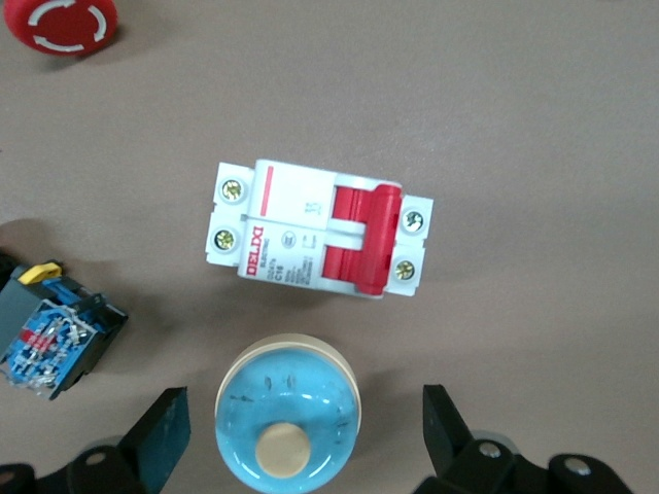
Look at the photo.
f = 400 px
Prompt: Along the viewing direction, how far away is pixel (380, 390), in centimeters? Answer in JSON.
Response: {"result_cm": 18.5}

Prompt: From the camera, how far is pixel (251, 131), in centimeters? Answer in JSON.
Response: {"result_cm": 17.7}

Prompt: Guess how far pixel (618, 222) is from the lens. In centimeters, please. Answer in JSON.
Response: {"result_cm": 18.6}

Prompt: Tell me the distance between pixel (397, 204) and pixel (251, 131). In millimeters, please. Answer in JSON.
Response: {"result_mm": 96}

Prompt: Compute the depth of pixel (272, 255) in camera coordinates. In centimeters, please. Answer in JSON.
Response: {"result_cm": 11.5}

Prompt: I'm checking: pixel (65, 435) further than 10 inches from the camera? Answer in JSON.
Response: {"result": false}

